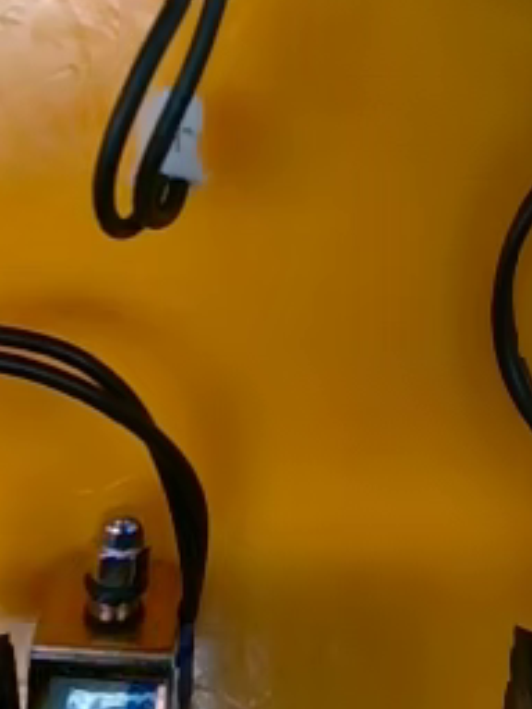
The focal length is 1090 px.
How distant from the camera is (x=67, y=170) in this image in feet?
0.354

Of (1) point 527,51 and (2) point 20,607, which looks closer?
(1) point 527,51

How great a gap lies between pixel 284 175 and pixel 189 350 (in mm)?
21

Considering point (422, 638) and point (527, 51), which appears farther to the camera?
point (422, 638)

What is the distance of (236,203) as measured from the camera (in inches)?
4.27

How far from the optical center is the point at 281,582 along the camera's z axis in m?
0.122

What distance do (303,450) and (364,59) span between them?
0.041 m

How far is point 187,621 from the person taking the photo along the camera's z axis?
118mm

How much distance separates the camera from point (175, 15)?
9.7 centimetres

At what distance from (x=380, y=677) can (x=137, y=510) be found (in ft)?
0.105

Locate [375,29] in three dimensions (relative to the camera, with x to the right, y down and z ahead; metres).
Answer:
(0.011, -0.031, 0.102)

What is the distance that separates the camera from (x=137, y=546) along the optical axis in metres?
0.111

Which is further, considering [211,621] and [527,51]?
[211,621]

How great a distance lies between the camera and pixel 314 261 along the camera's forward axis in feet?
0.361

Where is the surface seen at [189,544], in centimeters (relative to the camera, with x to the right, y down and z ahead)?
(-0.8, 1.9, 11.8)

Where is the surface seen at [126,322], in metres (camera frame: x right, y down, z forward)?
(-0.014, -0.004, 0.113)

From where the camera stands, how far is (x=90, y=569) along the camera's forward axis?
12.2 cm

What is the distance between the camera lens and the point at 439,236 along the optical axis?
0.356 feet

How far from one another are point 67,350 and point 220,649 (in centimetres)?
3.7

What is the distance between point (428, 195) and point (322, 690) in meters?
0.056
